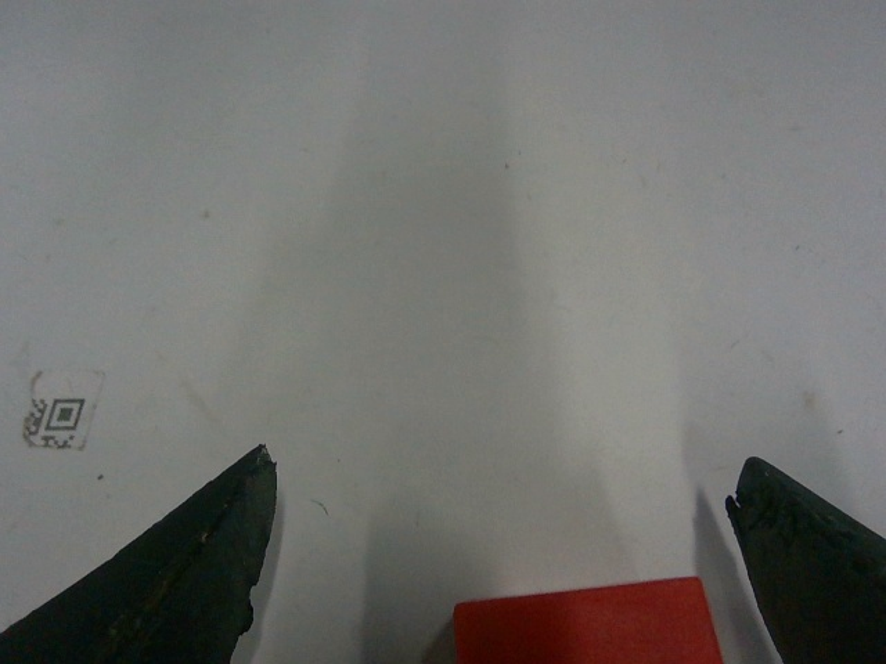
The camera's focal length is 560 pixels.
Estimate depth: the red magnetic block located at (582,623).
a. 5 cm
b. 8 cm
b
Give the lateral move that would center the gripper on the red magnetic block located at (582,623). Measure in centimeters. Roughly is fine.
Right: 1 cm.
